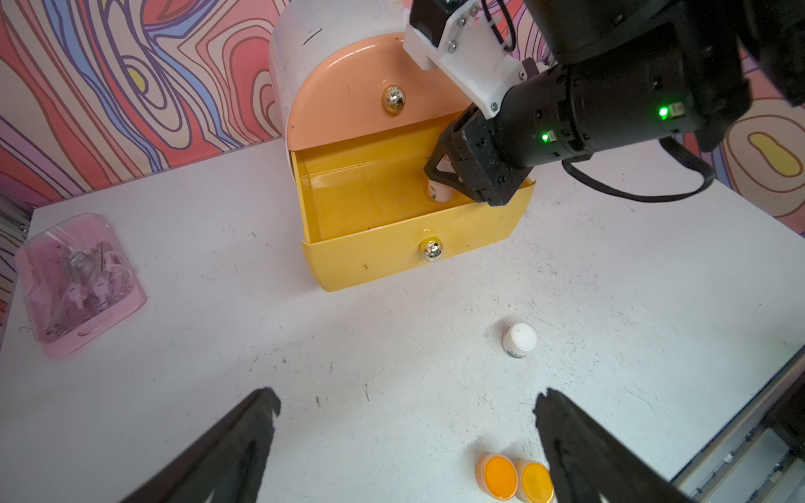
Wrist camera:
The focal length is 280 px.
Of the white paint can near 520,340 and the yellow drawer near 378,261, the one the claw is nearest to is the yellow drawer.
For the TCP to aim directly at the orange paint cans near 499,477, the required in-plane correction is 3.5 inches to the right and 8.3 inches down.
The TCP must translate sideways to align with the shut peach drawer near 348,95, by 2.0 inches to the left.
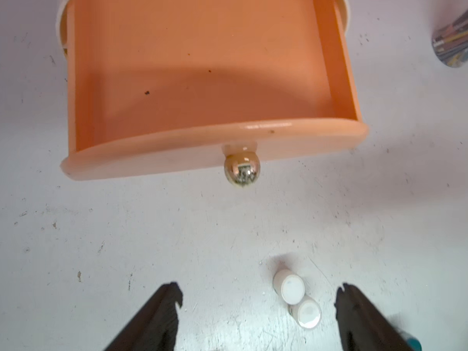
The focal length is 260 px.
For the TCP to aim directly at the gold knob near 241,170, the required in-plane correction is 0.3 inches to the left and 0.6 inches up.
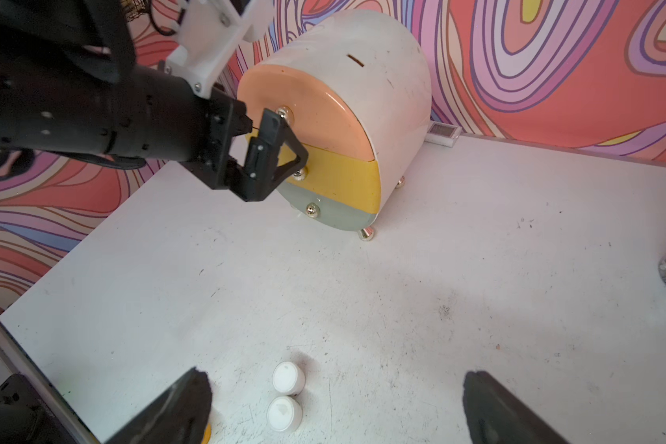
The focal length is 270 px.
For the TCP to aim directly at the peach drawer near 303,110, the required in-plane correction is 1.8 inches to the left and 2.8 inches up.
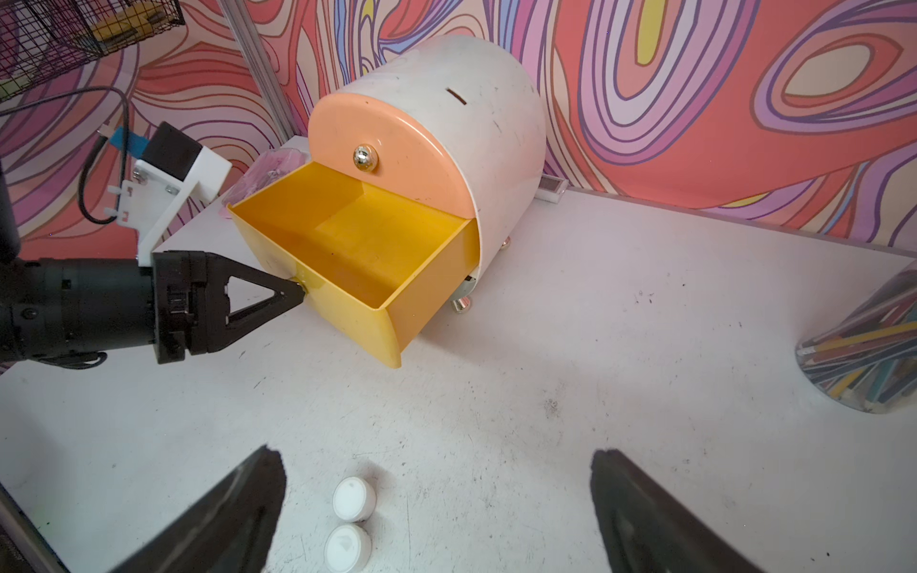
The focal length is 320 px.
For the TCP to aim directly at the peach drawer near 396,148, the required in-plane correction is 1.8 inches to the left and 2.4 inches up.
